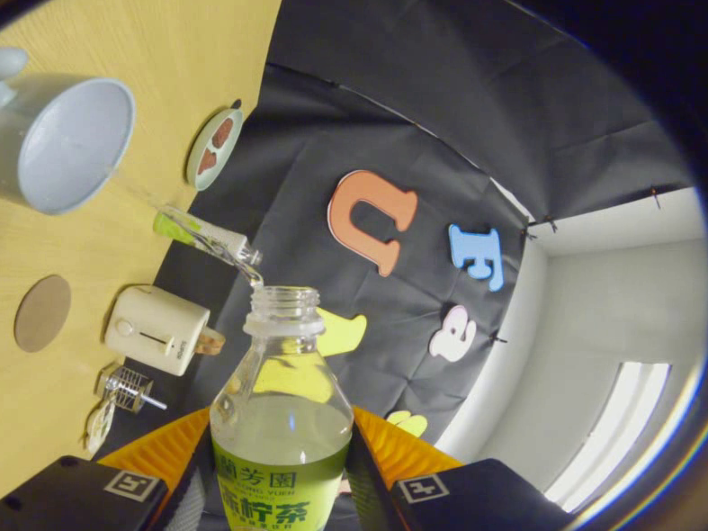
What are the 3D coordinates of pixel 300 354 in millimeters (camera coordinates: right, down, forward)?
(-20, 40, 107)

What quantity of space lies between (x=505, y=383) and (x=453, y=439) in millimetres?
396

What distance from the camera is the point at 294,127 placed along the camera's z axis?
72.8cm

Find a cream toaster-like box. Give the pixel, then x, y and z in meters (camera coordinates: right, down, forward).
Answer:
(156, 329), at (-0.328, 0.121, 0.393)

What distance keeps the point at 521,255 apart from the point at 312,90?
3.774 ft

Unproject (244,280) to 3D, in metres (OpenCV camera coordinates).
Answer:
(-0.271, 0.040, 0.685)

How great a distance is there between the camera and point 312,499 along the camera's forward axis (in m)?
0.084

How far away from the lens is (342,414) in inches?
4.11

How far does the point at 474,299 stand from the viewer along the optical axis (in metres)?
1.071

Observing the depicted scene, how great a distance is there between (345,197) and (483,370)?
99.1cm

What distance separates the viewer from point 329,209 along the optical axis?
78.9 centimetres

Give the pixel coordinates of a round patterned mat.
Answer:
(43, 313)

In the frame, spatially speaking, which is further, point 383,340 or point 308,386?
point 383,340

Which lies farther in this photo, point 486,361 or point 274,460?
point 486,361

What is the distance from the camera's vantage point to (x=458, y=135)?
870mm

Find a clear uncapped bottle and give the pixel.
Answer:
(282, 412)

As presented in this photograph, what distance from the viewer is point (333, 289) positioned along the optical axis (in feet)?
2.642

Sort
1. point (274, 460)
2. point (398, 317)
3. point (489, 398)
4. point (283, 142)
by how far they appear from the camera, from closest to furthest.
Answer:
point (274, 460)
point (283, 142)
point (398, 317)
point (489, 398)

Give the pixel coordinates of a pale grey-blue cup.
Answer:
[48, 142]

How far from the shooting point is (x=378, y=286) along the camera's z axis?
0.871 m

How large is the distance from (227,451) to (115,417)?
861 mm
